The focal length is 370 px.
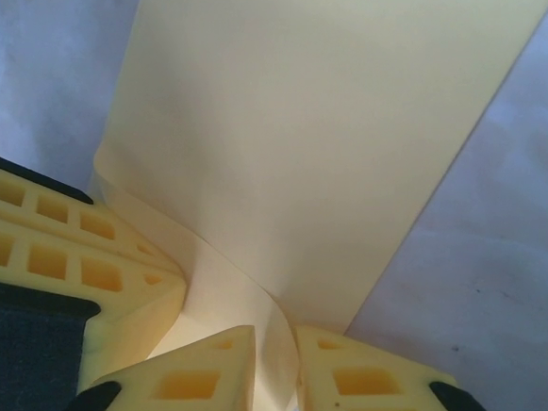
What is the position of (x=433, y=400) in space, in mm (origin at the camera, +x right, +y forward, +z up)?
(25, 58, -31)

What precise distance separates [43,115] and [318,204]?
10.8cm

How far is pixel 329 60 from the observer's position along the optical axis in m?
0.081

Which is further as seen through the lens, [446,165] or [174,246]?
[174,246]

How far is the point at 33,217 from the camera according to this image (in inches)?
3.43

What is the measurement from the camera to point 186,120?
102mm

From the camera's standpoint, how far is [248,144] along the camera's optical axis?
0.093 metres

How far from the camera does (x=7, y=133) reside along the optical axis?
5.67 inches

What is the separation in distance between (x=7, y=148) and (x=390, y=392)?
0.159 metres

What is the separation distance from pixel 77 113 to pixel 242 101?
0.065 metres

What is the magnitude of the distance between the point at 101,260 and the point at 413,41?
0.279 feet

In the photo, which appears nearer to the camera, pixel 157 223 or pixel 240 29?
pixel 240 29

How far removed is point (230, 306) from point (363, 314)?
0.037 meters

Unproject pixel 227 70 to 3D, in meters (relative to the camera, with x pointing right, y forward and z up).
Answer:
(-0.012, 0.094, 0.034)

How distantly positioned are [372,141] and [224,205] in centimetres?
4.2

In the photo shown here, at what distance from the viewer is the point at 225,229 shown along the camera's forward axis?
0.327 feet

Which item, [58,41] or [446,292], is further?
[58,41]

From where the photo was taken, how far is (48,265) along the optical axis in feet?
0.265

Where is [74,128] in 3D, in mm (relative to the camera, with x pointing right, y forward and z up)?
(-68, 124, 26)

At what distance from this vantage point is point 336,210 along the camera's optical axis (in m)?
0.085

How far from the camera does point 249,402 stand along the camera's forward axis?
81mm

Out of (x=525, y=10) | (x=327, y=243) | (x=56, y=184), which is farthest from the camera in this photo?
(x=56, y=184)

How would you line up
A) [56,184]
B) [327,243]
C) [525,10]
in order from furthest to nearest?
[56,184]
[327,243]
[525,10]
